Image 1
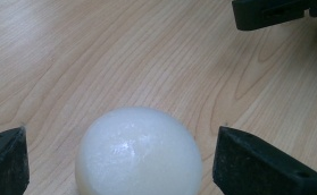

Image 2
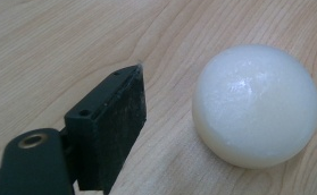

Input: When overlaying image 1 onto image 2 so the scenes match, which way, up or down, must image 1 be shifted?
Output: up
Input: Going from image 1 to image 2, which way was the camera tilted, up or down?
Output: down
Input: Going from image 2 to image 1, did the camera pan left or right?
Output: right
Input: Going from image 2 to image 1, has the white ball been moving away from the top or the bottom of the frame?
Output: the top
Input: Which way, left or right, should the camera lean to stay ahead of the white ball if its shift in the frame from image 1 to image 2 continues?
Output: right
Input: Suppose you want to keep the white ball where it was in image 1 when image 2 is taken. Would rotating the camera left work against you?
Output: yes
